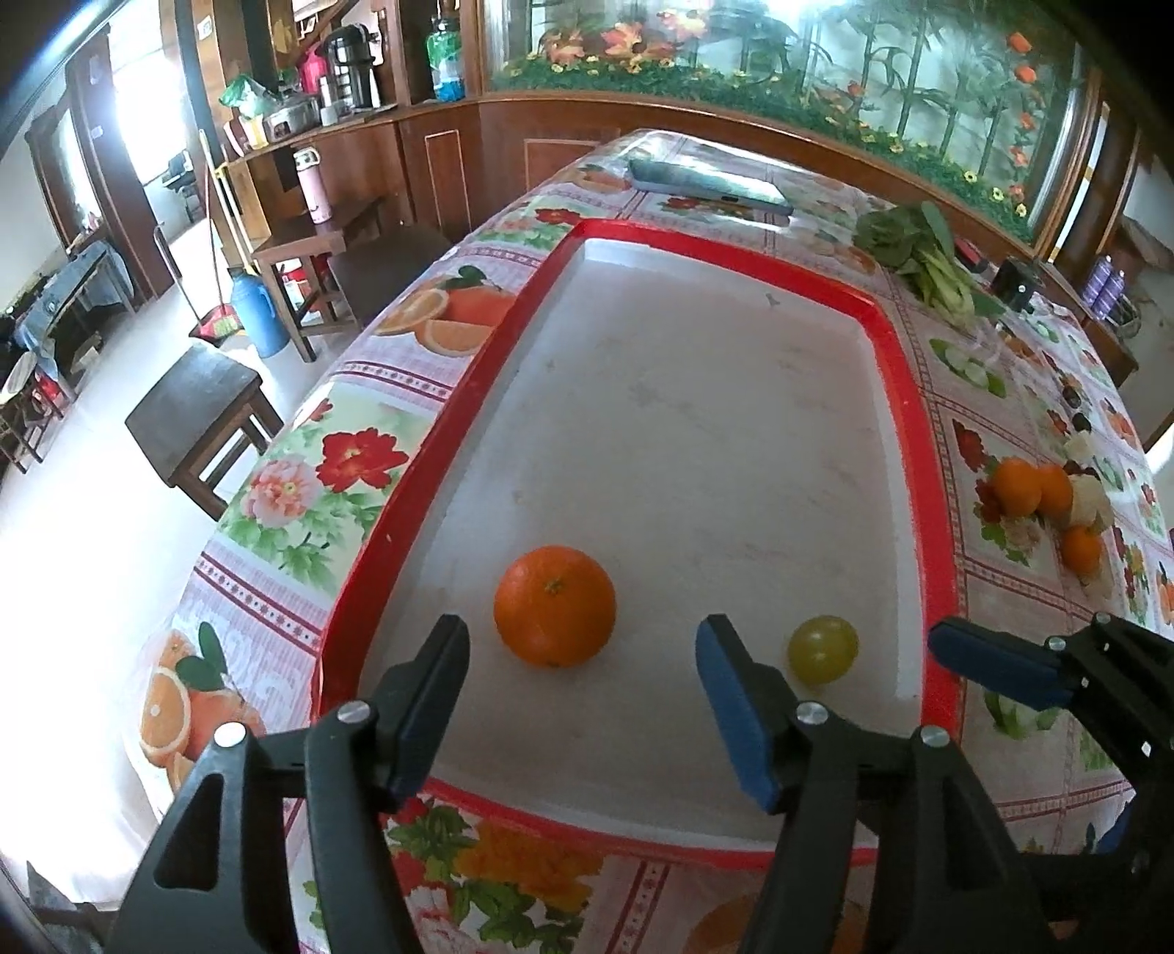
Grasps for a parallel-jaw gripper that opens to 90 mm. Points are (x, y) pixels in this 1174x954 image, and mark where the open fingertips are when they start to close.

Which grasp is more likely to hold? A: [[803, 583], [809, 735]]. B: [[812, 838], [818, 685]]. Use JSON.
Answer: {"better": "A", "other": "finger_hits_object"}

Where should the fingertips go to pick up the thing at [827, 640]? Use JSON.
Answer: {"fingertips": [[790, 599], [830, 713]]}

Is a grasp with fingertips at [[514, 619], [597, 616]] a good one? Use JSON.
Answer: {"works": false, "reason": "too_narrow"}

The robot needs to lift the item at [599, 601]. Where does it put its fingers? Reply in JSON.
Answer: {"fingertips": [[467, 622], [643, 613]]}

